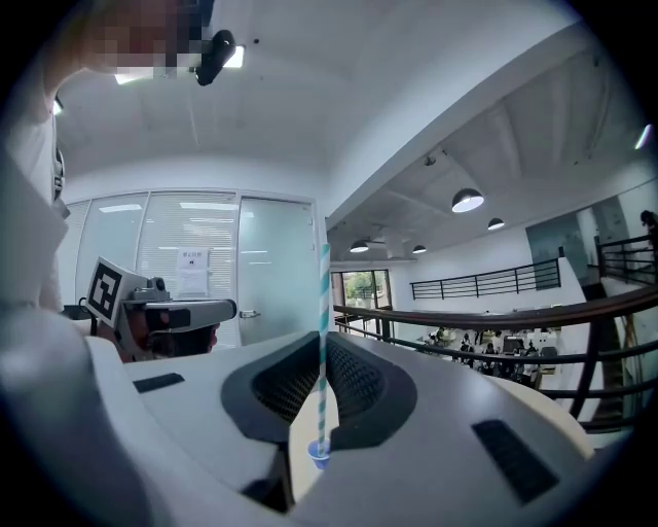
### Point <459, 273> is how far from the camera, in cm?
Looks like 491.7 centimetres.

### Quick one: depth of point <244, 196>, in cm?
Roughly 161.0 centimetres.

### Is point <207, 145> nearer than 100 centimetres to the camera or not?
no

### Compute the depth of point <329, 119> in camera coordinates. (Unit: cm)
Depth: 184.6 centimetres.

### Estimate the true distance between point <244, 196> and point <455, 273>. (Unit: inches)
Roughly 275.2 inches in a straight line.

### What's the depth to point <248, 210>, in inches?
Roughly 64.4 inches from the viewpoint.

